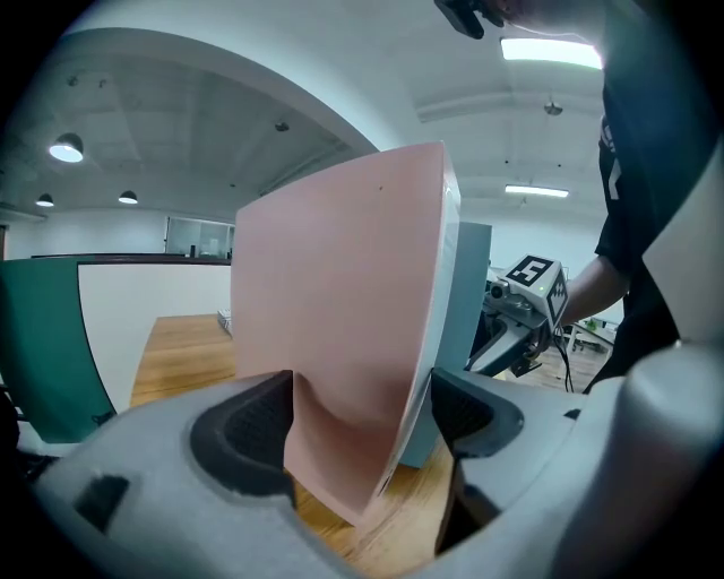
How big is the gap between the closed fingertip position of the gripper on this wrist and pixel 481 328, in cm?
18.8

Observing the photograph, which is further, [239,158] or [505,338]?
[239,158]

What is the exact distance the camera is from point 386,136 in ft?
4.416

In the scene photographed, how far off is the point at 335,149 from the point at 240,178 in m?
3.139

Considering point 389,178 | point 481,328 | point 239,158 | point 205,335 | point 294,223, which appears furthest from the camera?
point 239,158

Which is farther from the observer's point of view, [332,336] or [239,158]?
[239,158]

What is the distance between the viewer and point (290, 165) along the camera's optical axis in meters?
3.551

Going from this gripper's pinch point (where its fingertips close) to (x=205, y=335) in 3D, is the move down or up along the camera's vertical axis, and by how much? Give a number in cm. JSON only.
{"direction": "down", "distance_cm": 10.2}

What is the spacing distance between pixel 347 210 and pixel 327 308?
44 millimetres

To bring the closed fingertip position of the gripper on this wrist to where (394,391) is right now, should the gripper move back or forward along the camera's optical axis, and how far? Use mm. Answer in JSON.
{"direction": "back", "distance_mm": 50}

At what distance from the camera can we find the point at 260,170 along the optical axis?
3.642m

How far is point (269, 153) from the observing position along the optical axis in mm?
3005

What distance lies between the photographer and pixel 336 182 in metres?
0.073

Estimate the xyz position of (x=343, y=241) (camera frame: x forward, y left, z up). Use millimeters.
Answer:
(71, 8, 20)

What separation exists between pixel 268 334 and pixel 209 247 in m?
6.474

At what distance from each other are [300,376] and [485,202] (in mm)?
5424

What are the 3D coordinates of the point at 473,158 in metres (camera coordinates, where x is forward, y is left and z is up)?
(2.434, -2.108, 2.429)

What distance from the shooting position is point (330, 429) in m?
0.076

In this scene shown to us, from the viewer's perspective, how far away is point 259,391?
5.4cm

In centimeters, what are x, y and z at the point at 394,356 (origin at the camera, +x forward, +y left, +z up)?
(6.0, -1.2, -2.6)

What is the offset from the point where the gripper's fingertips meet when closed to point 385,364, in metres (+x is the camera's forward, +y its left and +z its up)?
(-0.048, -0.001, 0.024)

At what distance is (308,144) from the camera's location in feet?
9.122

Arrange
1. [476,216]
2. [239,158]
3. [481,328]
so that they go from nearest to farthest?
[481,328], [239,158], [476,216]

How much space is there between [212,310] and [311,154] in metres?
3.966

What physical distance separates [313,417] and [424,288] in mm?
92

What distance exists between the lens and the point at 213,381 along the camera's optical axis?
0.263 metres

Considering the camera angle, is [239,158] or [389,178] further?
[239,158]
